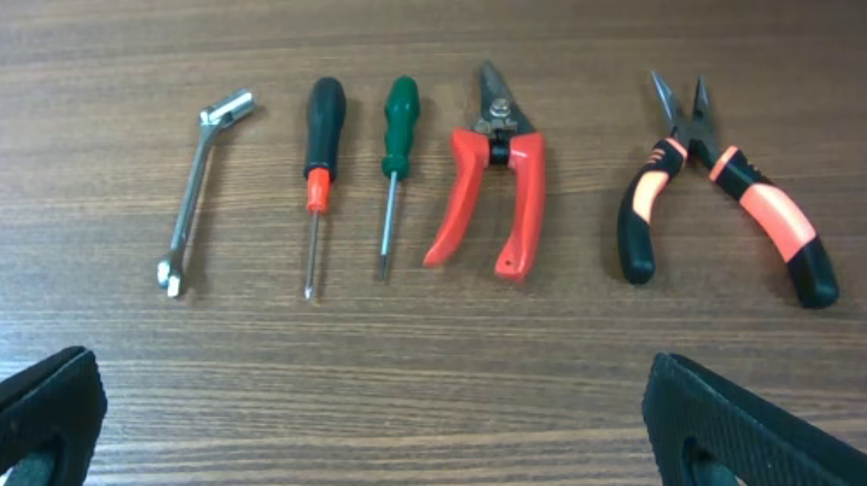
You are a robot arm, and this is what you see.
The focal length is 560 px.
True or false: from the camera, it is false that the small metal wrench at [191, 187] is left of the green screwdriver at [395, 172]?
False

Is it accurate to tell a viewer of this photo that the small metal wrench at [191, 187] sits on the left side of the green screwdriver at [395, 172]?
Yes

